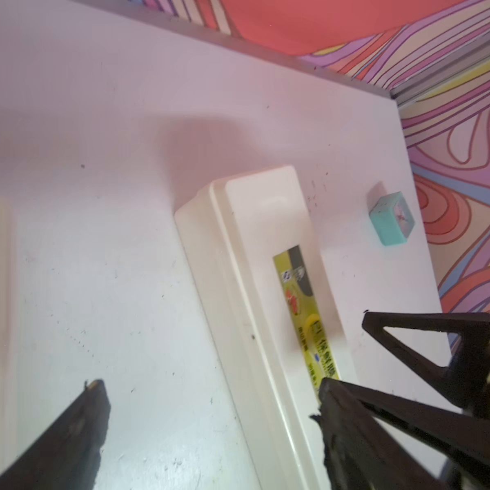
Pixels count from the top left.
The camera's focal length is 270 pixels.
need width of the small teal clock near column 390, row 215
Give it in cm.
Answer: 7
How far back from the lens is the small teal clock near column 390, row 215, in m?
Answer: 0.41
